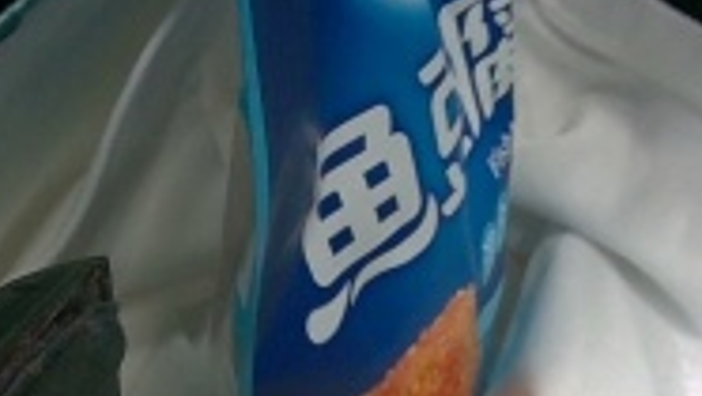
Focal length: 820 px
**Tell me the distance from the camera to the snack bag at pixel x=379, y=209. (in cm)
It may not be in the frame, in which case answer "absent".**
16.1 centimeters

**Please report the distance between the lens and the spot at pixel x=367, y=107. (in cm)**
15.0 centimeters

